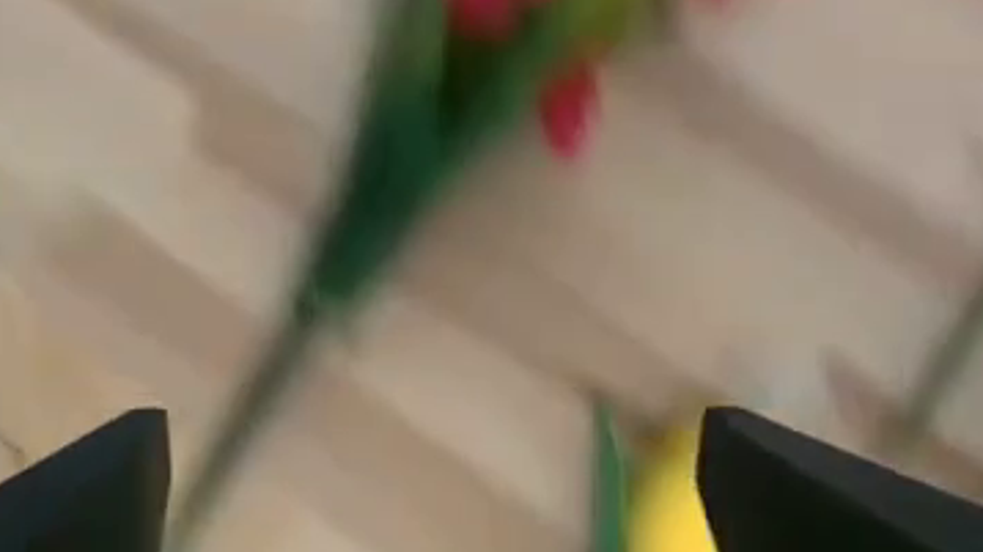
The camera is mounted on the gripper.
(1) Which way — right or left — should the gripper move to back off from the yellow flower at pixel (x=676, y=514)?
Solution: left
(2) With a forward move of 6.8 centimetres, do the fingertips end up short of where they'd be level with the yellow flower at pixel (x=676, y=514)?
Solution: yes
